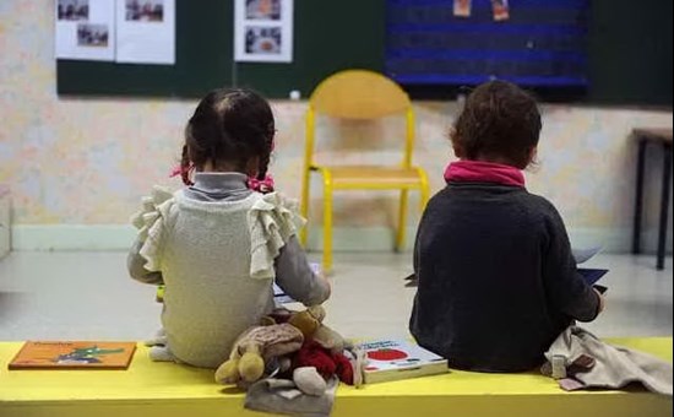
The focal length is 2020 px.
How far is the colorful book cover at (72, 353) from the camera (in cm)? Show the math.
Opposite edges: (15, 355), (133, 354)
Actual size ~ 30.7 cm
Size in the image = sqrt((133 - 15)**2 + (355 - 354)**2) = 118 px
Distance = focal length * actual size / size in the image = 2020 * 30.7 / 118 = 525.5 cm
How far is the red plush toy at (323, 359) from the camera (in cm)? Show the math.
Opposite edges: (293, 355), (353, 372)
Actual size ~ 15.0 cm
Size in the image = sqrt((353 - 293)**2 + (372 - 355)**2) = 62 px
Distance = focal length * actual size / size in the image = 2020 * 15.0 / 62 = 488.7 cm
